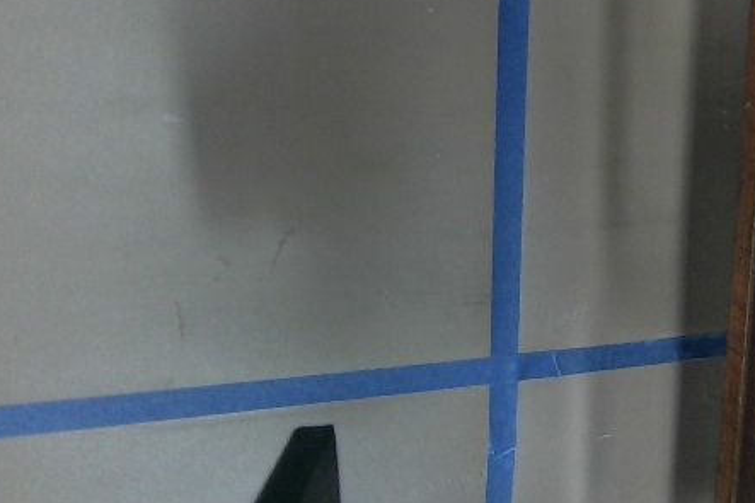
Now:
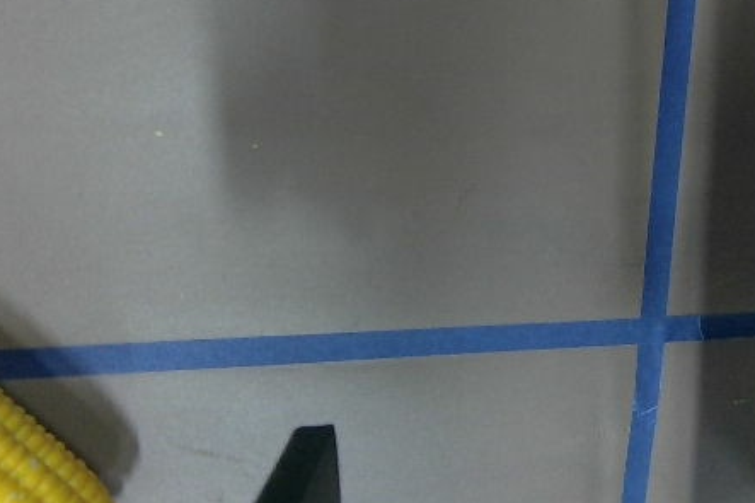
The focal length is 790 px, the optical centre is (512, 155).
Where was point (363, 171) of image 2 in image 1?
[169, 217]
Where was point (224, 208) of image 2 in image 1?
[10, 264]
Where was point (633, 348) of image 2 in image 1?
[484, 389]
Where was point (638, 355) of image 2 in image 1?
[490, 396]
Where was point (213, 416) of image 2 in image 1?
[16, 487]
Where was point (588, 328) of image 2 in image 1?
[434, 370]
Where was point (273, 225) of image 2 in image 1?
[69, 279]
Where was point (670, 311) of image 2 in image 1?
[522, 348]
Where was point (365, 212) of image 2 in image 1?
[174, 260]
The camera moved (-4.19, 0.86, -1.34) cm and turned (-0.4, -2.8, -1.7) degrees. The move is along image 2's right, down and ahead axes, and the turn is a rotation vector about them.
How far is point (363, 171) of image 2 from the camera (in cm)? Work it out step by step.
In image 1: (169, 217)
Lens distortion: small
Without the rotation = (169, 217) rotated by (0.4, 2.8, 1.7) degrees = (213, 201)
Shift in x = 213 − 363 = -150 px
Pixels from centre = 213 − 512 = -299 px
Depth = (focal length × move right − pixels from centre × move ahead) ÷ shift = (790 × (-4.19) − (-299) × (-1.34)) ÷ (-150) = (-3310.1 − 400.66) ÷ (-150) = -3710.76 ÷ (-150) = 24.7 cm
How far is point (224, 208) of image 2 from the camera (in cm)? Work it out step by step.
In image 1: (10, 264)
Lens distortion: small
Without the rotation = (10, 264) rotated by (0.4, 2.8, 1.7) degrees = (60, 241)
Shift in x = 60 − 224 = -164 px
Pixels from centre = 60 − 512 = -452 px
Depth = (focal length × move right − pixels from centre × move ahead) ÷ shift = (790 × (-4.19) − (-452) × (-1.34)) ÷ (-164) = (-3310.1 − 605.68) ÷ (-164) = -3915.78 ÷ (-164) = 23.9 cm
